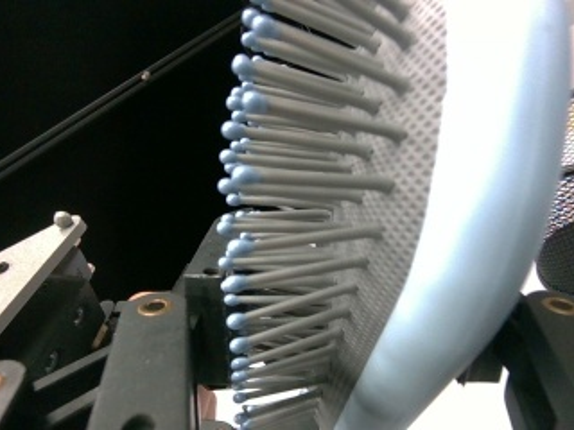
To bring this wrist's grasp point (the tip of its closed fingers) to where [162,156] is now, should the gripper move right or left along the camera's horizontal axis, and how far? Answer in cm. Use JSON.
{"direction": "left", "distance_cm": 40.8}

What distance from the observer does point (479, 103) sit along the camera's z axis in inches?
1.85

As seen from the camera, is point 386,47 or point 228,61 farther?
point 228,61

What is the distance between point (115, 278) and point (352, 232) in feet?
4.319

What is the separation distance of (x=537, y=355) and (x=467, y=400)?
0.182 m

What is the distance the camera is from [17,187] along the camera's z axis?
107.9cm

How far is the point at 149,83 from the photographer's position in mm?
1203

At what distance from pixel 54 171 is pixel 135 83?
0.342 m

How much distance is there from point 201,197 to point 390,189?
1.299 metres

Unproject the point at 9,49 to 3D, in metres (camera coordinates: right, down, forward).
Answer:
(-0.725, -0.436, 1.040)

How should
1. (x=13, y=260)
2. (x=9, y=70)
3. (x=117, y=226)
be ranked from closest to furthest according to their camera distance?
(x=13, y=260) < (x=9, y=70) < (x=117, y=226)

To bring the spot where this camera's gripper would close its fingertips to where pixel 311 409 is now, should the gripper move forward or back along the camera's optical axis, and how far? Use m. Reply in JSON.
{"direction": "back", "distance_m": 0.023}

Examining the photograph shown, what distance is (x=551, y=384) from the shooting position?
5.7 centimetres

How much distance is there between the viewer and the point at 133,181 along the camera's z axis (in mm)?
1227

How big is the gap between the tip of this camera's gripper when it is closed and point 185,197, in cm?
124.3

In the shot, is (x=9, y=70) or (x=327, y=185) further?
(x=9, y=70)

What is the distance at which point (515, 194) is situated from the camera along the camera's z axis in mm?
47

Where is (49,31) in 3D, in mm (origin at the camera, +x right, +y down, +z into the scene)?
(-644, -500, 1073)

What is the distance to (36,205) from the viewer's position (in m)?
1.115

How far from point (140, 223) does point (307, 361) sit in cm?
126.2

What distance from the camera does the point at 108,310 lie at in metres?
0.182

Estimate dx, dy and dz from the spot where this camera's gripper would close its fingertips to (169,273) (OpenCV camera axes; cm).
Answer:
(-40.0, 18.6, 119.2)

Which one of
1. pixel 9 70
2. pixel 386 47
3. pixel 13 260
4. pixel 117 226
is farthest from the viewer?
pixel 117 226

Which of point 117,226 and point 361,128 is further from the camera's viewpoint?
point 117,226

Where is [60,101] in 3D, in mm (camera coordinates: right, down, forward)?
(-631, -318, 1102)

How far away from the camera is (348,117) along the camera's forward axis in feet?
0.220
